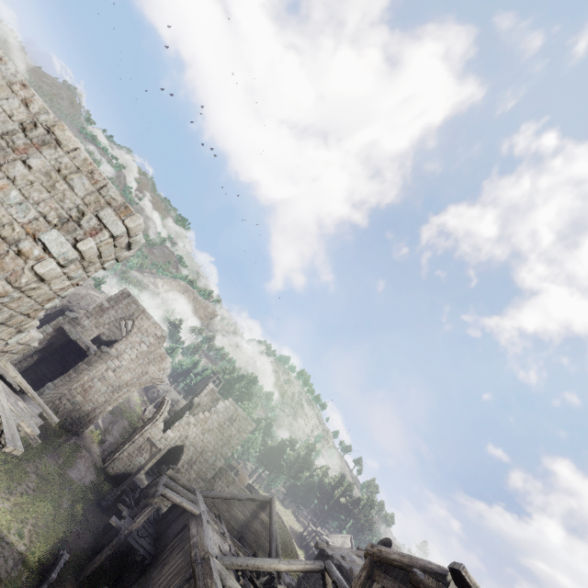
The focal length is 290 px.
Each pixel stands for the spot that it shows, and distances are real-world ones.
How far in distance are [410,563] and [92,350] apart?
23475 millimetres

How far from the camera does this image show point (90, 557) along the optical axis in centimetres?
1612

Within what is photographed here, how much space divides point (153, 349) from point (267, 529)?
59.2 feet

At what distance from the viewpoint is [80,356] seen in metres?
25.6

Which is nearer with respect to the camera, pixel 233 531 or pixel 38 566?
pixel 38 566

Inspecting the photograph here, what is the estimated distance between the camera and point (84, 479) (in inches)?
824

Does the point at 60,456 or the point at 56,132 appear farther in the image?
the point at 60,456

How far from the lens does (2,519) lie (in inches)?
520

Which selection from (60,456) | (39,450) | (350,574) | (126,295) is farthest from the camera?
(126,295)

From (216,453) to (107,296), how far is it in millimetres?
48848

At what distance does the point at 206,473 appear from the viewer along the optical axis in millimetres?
27625

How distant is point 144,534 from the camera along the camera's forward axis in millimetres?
17109

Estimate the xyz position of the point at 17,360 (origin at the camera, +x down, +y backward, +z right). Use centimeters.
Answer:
(474, -2094, -1966)

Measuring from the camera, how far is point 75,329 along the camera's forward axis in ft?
78.5

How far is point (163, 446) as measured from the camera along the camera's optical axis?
26.8 metres

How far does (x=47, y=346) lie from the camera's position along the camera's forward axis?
2303 centimetres

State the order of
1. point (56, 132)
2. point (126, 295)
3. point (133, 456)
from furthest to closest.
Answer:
point (126, 295) → point (133, 456) → point (56, 132)

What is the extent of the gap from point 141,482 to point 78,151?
89.2 feet

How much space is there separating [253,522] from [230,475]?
340 inches

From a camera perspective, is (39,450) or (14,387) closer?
(14,387)

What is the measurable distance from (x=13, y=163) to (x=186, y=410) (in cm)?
2887

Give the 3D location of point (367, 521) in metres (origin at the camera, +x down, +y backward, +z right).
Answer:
(53.37, -69.00, 17.14)

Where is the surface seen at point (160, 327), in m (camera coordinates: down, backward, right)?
(3.29, -28.88, -13.13)
